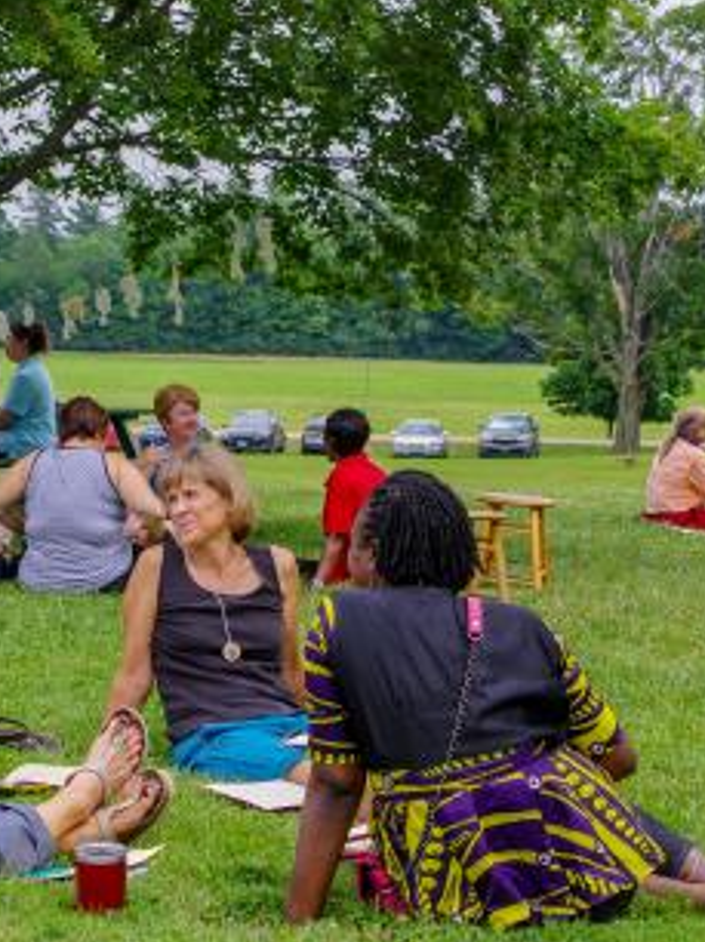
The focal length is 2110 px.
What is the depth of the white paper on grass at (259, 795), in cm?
779.7
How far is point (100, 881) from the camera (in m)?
6.145
